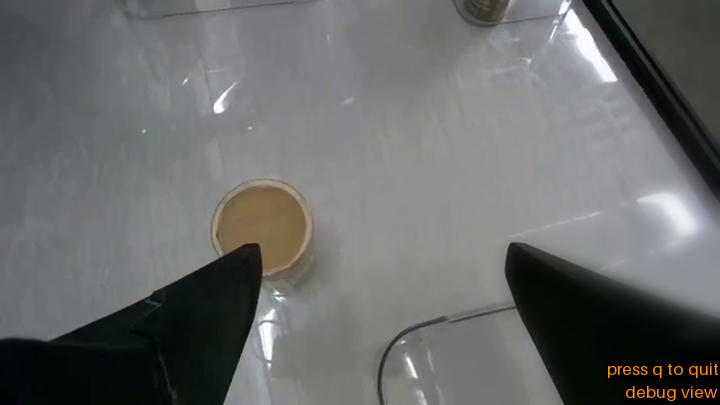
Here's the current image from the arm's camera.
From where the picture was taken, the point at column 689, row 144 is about thirty-eight centimetres away.
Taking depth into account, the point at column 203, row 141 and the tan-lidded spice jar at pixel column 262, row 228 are eighteen centimetres apart.
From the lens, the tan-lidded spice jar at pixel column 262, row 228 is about twenty-one centimetres away.
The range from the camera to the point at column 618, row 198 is thirty-six centimetres.
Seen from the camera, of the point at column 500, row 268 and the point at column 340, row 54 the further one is the point at column 340, row 54.
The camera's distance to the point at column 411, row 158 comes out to thirty-six centimetres.
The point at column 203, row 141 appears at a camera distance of thirty-five centimetres.
